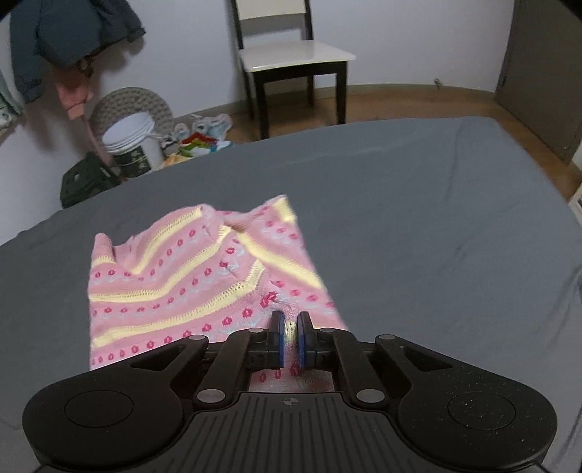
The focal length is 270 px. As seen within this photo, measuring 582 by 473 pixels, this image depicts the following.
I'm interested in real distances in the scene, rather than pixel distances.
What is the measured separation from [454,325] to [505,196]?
0.868ft

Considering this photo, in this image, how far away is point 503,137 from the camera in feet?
1.461

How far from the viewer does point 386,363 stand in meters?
0.078

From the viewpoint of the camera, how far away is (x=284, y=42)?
3.538ft

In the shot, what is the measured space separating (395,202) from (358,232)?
0.076 meters

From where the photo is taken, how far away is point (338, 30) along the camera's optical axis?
1.116 meters

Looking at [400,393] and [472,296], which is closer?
[400,393]

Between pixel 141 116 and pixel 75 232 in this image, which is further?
pixel 141 116

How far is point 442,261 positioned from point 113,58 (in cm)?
160.0

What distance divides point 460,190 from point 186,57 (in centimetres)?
140.8

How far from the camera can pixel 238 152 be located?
1.332 ft

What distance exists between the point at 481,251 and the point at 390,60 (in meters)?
1.615

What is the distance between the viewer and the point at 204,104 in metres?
1.331

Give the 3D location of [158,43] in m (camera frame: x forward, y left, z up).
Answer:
(0.948, 0.667, 1.042)

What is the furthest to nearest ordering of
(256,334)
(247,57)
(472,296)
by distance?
(247,57)
(472,296)
(256,334)

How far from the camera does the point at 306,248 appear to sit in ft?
0.990

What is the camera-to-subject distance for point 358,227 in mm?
315

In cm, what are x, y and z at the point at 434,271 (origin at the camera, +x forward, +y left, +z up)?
(27.7, -16.0, -2.3)

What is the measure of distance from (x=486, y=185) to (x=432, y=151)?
0.109 metres

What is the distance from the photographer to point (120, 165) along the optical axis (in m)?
1.010

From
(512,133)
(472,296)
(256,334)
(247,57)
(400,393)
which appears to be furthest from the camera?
(512,133)

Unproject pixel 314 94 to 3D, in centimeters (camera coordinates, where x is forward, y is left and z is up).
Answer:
(142.9, -13.8, 92.8)

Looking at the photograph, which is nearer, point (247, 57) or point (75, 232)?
point (75, 232)
